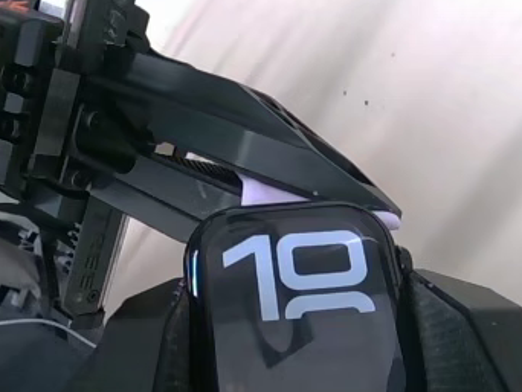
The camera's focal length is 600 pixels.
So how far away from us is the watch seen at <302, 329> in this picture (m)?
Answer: 0.090 meters.
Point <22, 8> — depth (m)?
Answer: 0.135 meters.
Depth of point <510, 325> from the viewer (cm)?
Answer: 7.2 centimeters.
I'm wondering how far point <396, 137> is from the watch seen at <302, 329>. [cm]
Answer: 13.2 centimeters.
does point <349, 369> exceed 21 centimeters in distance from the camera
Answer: No.
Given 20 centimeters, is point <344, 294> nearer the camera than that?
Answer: Yes.
